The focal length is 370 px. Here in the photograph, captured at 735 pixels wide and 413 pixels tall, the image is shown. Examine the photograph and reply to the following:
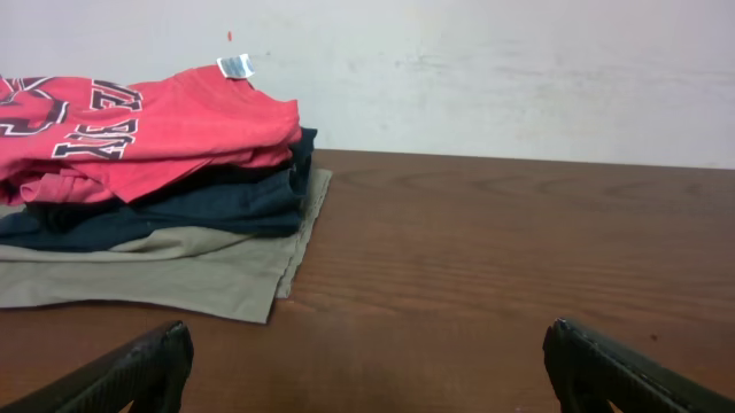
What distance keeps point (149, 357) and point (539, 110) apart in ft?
2.020

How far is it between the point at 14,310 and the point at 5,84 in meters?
0.194

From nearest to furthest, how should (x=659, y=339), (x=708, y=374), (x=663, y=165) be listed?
(x=708, y=374)
(x=659, y=339)
(x=663, y=165)

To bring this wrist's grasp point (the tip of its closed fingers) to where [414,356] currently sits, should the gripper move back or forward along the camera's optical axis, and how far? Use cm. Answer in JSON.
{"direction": "forward", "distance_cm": 18.9}

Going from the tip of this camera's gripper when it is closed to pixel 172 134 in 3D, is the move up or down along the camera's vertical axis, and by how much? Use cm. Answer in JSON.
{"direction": "up", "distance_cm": 9.7}

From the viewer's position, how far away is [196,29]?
0.528 meters

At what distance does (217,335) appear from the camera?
28.8 centimetres

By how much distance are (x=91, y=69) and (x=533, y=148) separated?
0.704m

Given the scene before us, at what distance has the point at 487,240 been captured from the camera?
420mm

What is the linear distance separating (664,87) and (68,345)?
78.1 centimetres

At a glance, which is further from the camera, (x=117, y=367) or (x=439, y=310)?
(x=439, y=310)

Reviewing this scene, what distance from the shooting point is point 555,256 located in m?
0.403

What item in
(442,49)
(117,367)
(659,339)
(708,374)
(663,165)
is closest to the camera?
(117,367)

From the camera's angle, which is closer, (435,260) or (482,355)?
(482,355)

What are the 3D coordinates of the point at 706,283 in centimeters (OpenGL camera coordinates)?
(34.6, -7.9, -38.0)

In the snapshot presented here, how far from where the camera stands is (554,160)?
62.8cm

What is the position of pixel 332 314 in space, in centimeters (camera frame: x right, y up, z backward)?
(-3.2, -9.0, -31.4)

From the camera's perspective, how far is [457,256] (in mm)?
392

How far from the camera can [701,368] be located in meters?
0.290

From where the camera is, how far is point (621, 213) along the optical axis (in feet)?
1.615

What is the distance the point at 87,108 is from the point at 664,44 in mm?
718

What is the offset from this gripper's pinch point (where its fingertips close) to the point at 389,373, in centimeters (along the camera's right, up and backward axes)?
(1.5, -8.6, -17.4)

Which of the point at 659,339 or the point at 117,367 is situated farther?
the point at 659,339

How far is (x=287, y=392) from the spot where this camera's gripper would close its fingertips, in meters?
0.190

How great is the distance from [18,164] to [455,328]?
35.9cm

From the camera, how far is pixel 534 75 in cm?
54.9

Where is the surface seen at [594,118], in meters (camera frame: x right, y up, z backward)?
(0.353, 0.141, -0.586)
